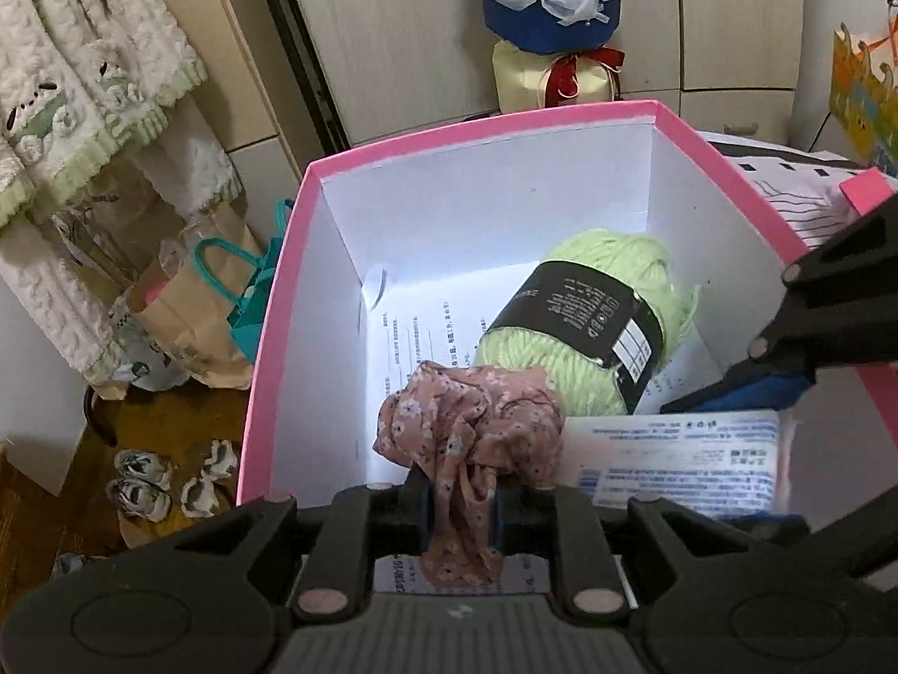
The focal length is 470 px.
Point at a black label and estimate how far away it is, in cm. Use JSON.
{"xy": [572, 303], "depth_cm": 18.9}
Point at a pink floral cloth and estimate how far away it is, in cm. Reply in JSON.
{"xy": [471, 425], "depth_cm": 13.5}
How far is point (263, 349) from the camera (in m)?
0.154
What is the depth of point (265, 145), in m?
0.941
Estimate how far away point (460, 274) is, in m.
0.309
